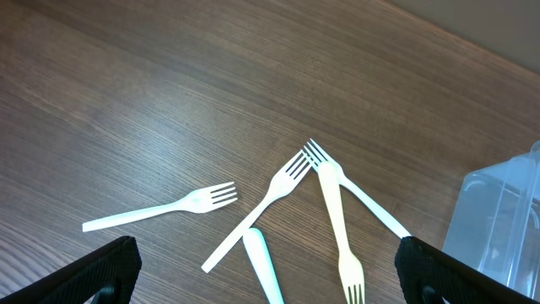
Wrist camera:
1. If the robot finishes with the angled fork at [203, 201] and moves on to the long fork at [289, 176], is its sideways motion in the image to the left or right?
Right.
2. Would a small pan to the left move the container at [492, 241] closer to the edge of the picture?
Yes.
3. With a horizontal ruler's zero at the left edge of the photo, which has the smaller reading, the long fork at [289, 176] or the angled fork at [203, 201]?
The angled fork.
